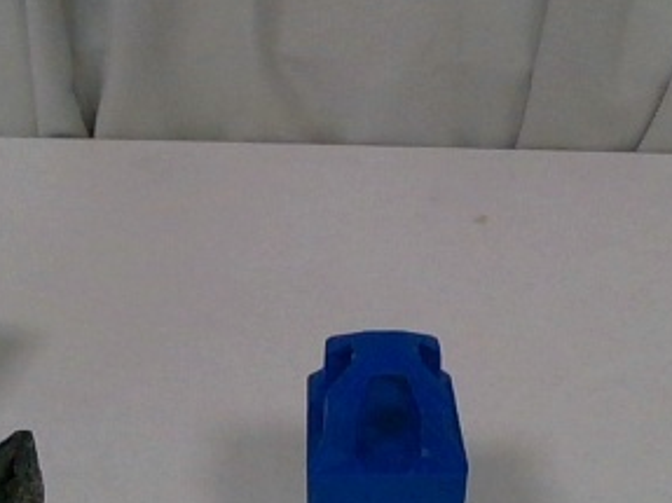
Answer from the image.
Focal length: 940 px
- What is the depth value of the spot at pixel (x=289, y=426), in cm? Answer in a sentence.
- Measured from the camera, the spot at pixel (x=289, y=426) is 38.0 centimetres away.
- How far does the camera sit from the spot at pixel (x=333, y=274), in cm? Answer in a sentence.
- From where the picture was taken, the spot at pixel (x=333, y=274) is about 48.2 centimetres away.
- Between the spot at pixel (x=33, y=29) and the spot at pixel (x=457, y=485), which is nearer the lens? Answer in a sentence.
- Of the spot at pixel (x=457, y=485) and the spot at pixel (x=33, y=29), the one in front from the camera's view is the spot at pixel (x=457, y=485).
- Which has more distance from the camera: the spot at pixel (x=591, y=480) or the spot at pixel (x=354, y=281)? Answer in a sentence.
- Between the spot at pixel (x=354, y=281) and the spot at pixel (x=591, y=480), the one lying at greater depth is the spot at pixel (x=354, y=281).
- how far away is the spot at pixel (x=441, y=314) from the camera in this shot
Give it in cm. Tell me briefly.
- The depth of the spot at pixel (x=441, y=314) is 45.1 centimetres.
